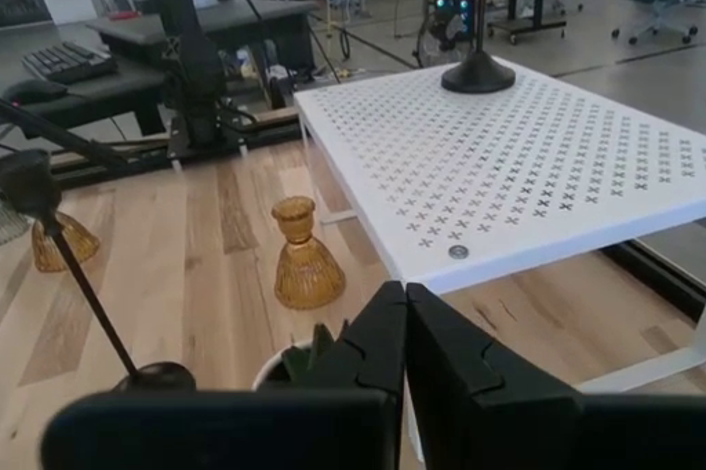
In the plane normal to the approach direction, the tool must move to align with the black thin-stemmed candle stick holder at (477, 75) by 93 mm right and 40 mm up.
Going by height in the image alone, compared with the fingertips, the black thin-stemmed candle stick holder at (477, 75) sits higher.
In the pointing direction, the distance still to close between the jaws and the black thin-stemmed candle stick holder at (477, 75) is 329 mm.
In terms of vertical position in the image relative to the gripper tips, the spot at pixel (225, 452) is further down.
